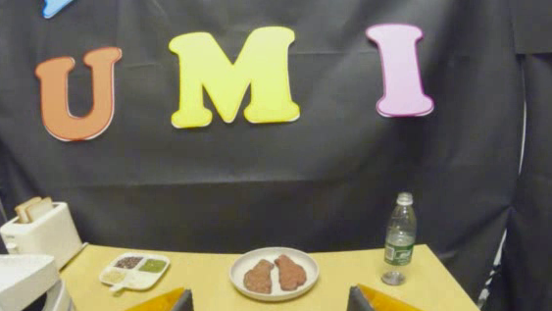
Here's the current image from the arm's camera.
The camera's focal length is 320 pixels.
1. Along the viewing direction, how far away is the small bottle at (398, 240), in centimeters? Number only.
57.4
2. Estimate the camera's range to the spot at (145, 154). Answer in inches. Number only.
34.0
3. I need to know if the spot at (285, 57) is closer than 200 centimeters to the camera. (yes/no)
Yes
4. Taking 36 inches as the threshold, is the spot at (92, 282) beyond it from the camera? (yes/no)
No
